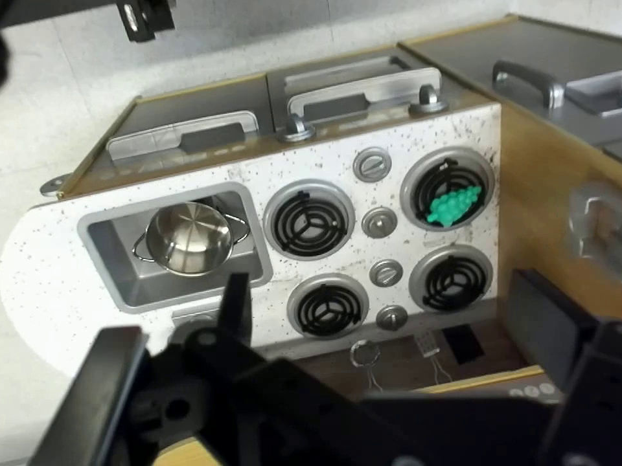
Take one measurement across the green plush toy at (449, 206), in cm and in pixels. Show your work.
Physical size ≈ 7.3 cm
Edge pixels: (433, 223), (470, 186)
Apparent size = √((470 − 433)² + (223 − 186)²) = 52 px
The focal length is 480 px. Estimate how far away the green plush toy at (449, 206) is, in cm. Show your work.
Distance from the camera = focal length × physical size / apparent size = 480 × 7.3 / 52 = 67.4 cm
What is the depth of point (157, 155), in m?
0.736
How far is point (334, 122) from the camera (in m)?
0.716
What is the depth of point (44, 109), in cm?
111.5
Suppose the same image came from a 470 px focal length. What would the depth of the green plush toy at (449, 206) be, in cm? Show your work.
Distance from the camera = focal length × physical size / apparent size = 470 × 7.3 / 52 = 66.0 cm
